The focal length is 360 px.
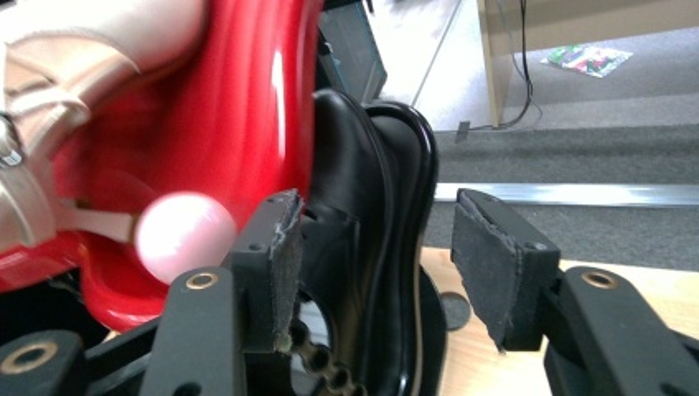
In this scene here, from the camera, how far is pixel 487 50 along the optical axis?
1366mm

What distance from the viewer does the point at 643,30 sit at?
43.88 inches

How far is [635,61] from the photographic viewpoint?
1545 millimetres

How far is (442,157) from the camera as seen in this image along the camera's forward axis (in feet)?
5.19

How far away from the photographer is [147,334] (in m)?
0.07

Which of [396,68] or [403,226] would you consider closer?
[403,226]

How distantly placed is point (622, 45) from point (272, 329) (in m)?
2.16

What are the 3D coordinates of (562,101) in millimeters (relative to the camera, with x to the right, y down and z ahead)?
(928, -416, 1542)

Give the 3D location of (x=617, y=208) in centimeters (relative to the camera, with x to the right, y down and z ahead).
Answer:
(86.7, 3.6, 114.8)

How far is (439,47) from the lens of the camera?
2.20 metres

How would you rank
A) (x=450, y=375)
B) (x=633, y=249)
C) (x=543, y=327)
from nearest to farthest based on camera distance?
(x=543, y=327) < (x=450, y=375) < (x=633, y=249)

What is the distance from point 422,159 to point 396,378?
0.561ft

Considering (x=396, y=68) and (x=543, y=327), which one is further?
(x=396, y=68)

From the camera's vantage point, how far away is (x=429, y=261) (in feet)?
1.56

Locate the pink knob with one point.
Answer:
(187, 240)

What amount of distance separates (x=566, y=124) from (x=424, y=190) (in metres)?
1.45

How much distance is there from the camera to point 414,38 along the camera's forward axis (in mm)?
2410

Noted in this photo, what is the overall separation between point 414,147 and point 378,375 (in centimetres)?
17.8
